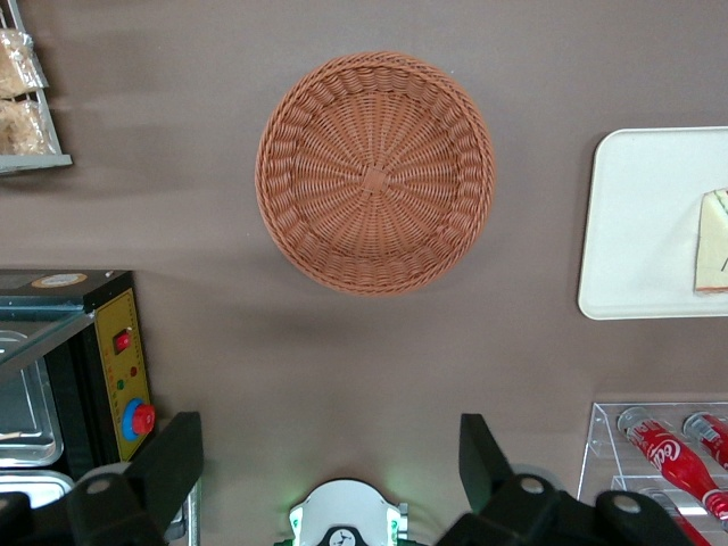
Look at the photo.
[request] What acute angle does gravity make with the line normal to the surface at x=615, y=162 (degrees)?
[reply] approx. 1°
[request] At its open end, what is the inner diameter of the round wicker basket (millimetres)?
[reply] approx. 274 mm
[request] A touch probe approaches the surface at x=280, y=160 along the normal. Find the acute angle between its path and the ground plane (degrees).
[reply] approx. 33°
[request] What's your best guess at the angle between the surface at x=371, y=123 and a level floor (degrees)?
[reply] approx. 3°
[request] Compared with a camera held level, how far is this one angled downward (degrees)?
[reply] approx. 74°
